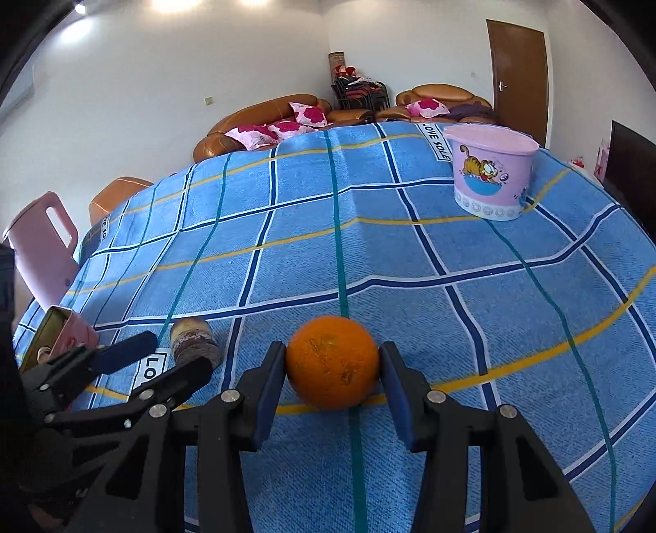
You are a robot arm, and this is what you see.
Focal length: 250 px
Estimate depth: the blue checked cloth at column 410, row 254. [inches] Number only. 7.6
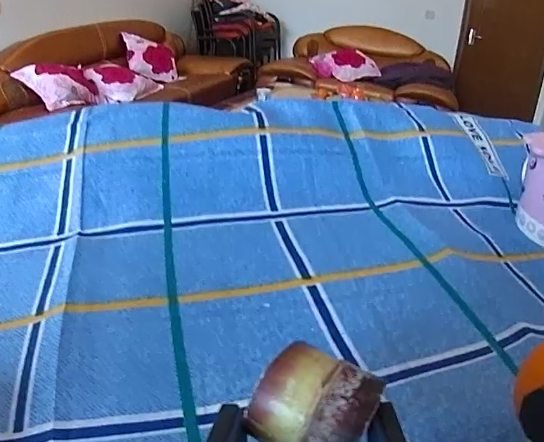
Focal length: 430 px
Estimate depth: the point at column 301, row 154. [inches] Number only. 13.6
